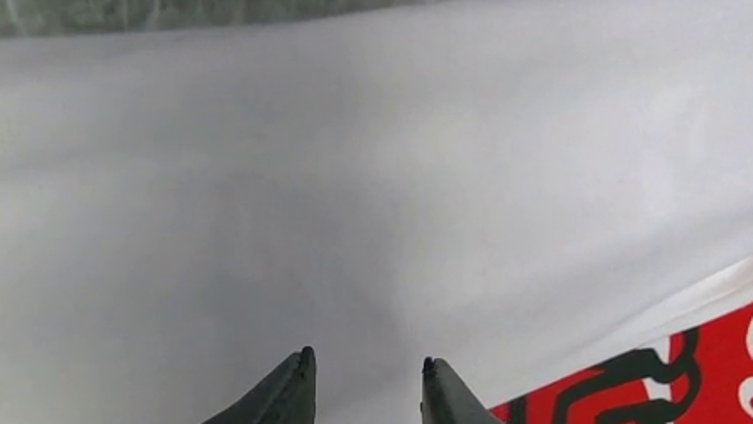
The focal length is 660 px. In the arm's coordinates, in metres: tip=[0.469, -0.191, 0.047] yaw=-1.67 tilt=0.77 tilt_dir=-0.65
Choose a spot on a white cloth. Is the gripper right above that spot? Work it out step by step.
White cloth: pixel (519, 186)
Going straight down, the gripper lands at: (322, 334)
Gap right in the picture ≈ 0.059 m
Gap up in the picture ≈ 0.037 m
Picture right, in the arm's axes = (cos(yaw), sin(yaw)) = (cos(-1.67), sin(-1.67)) = (-0.099, -0.995)
Picture up, in the arm's axes = (-sin(yaw), cos(yaw)) = (0.995, -0.099)
Move = gap right × picture right + gap up × picture up = 0.059 × (-0.099, -0.995) + 0.037 × (0.995, -0.099) = (0.031, -0.062) m
Goal = tip + move = (0.469, -0.191) + (0.031, -0.062) = (0.500, -0.253) m
Length of the move = √(0.031² + (-0.062)²) = 0.069 m
Lined up (within 0.02 m)? 0.069 ≥ 0.02, so no
